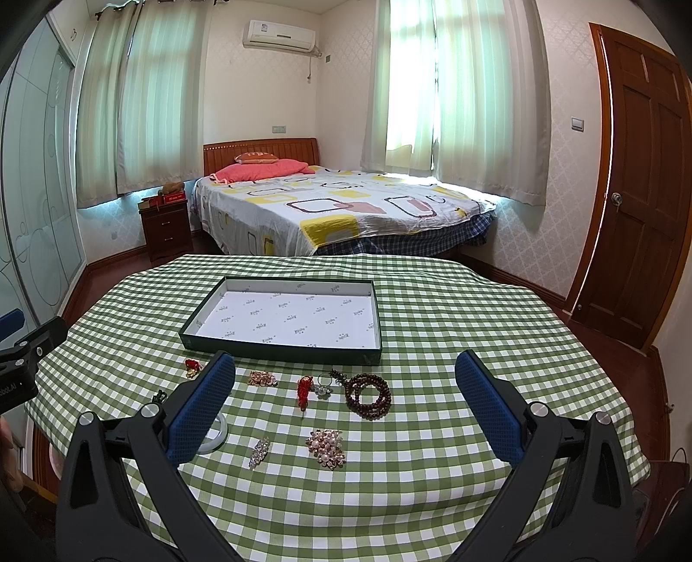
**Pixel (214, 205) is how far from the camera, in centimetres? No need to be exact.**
approximately 162 centimetres

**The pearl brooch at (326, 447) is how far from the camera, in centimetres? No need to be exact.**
approximately 26 centimetres

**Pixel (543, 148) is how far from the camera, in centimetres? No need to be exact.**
approximately 117 centimetres

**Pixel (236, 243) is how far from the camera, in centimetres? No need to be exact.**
approximately 135 centimetres

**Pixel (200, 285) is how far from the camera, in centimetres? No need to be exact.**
approximately 59 centimetres

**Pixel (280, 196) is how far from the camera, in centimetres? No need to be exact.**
approximately 126 centimetres

